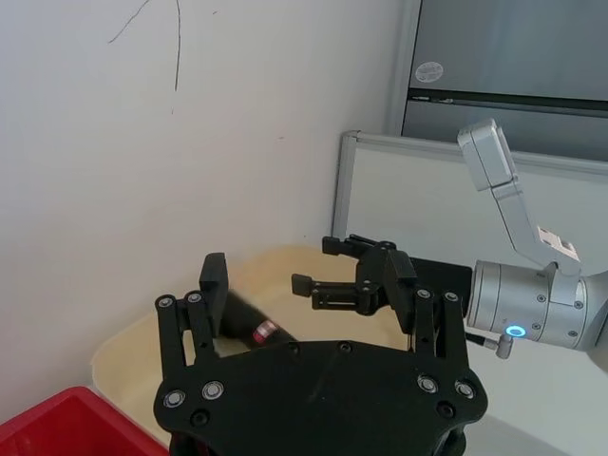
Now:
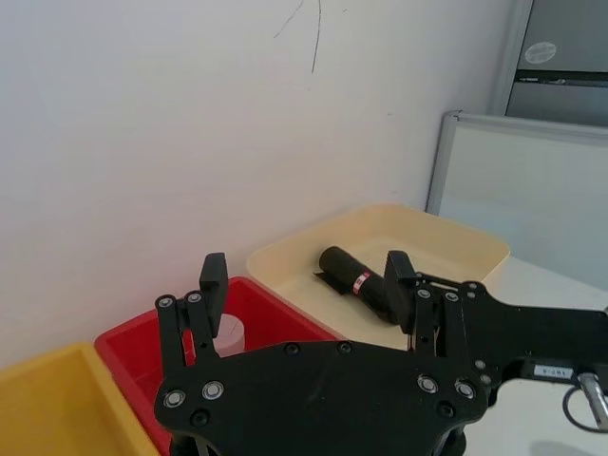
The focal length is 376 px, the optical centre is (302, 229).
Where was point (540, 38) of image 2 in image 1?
[428, 58]
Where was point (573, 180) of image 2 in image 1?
[473, 201]
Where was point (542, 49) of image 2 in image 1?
[431, 69]
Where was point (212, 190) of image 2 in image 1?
[27, 261]
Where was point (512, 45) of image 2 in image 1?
[402, 63]
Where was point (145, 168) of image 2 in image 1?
out of view
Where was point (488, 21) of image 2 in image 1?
[378, 38]
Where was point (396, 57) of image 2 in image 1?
[284, 73]
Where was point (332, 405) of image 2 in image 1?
on the gripper
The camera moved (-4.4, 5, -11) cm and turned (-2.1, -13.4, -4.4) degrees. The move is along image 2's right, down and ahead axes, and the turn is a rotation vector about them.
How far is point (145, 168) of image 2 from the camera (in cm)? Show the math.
Match in image 1: out of view, so can't triangulate
Depth by eye ≈ 40.9 cm
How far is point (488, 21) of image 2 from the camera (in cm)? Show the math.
Match in image 1: (378, 38)
Lens distortion: small
Without the rotation = (378, 38) rotated by (2.1, 13.4, 4.4) degrees = (496, 14)
Disparity in x = 496 − 488 = 8 px, too small to triangulate
Depth by eye ≈ 85.3 cm
